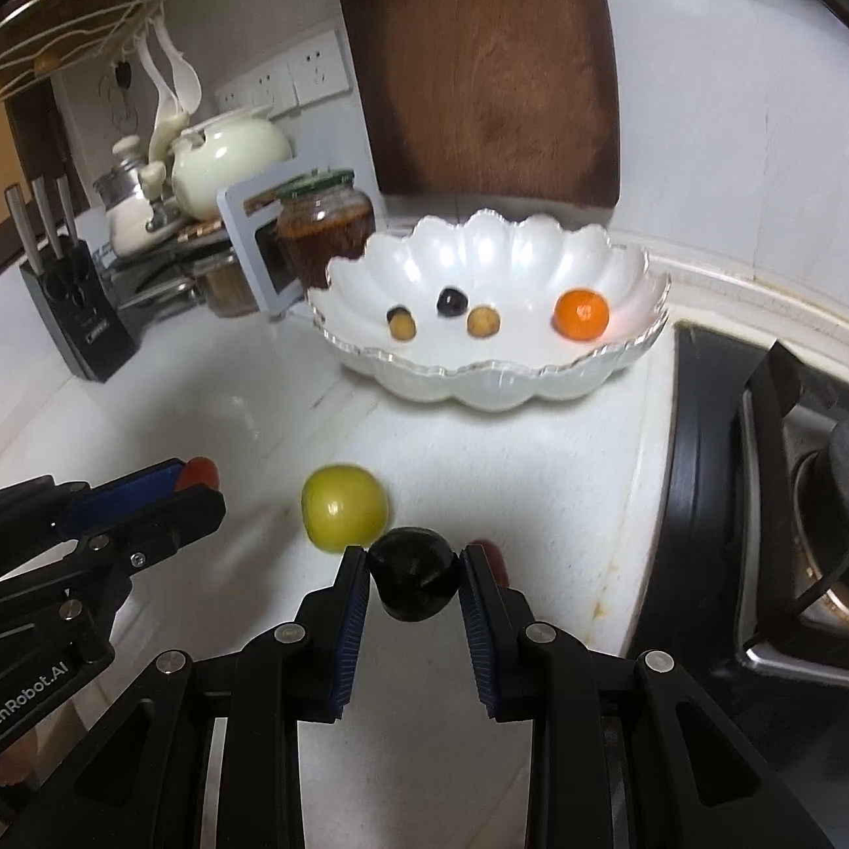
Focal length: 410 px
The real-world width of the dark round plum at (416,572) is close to 1.0 inches.
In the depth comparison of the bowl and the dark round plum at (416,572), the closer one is the dark round plum.
